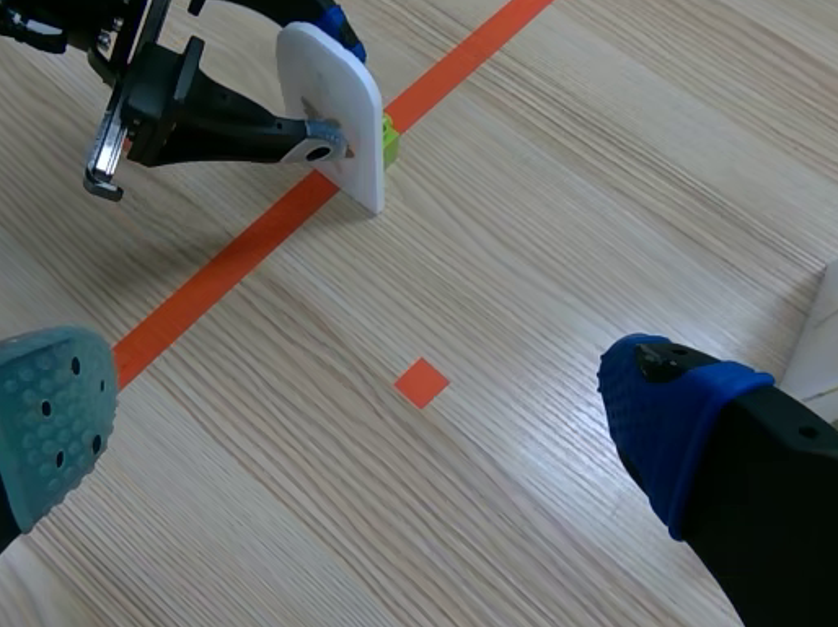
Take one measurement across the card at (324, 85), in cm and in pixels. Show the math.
Actual span ≈ 9.3 cm
Edges: (292, 25), (384, 197)
Span in the image = √((384 − 292)² + (197 − 25)²) = 195 px
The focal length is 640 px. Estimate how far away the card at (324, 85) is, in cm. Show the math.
Distance = focal length × actual span ÷ span in the image = 640 × 9.3 ÷ 195 = 30.5 cm
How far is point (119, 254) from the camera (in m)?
0.332
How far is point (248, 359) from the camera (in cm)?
31.6
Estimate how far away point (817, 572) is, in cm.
7.1
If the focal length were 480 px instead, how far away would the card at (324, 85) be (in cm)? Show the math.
Distance = focal length × actual span ÷ span in the image = 480 × 9.3 ÷ 195 = 22.9 cm
